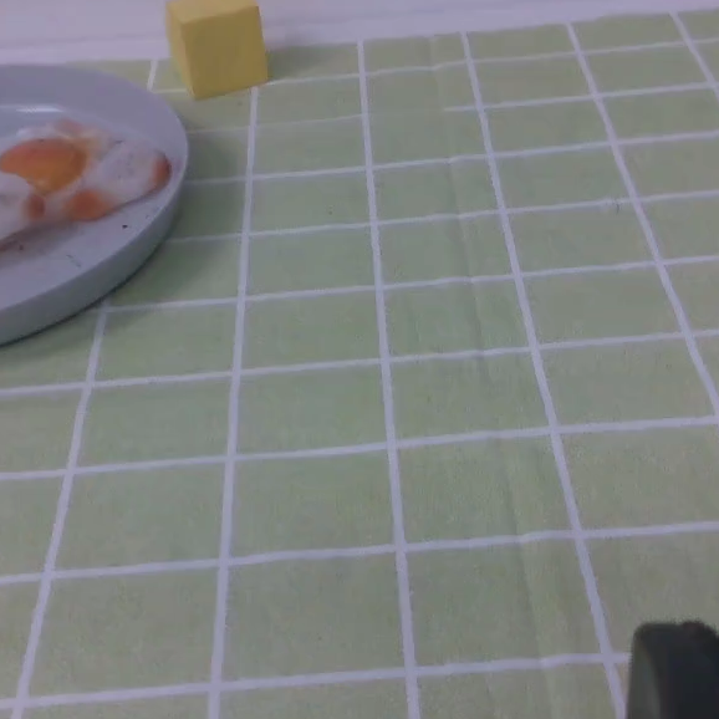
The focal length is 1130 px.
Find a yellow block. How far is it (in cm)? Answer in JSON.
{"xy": [210, 18], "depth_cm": 47.4}
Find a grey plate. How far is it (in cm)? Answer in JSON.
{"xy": [45, 279], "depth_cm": 40.3}
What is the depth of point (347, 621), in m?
0.28
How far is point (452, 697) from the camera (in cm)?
26.7
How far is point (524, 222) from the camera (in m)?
0.41
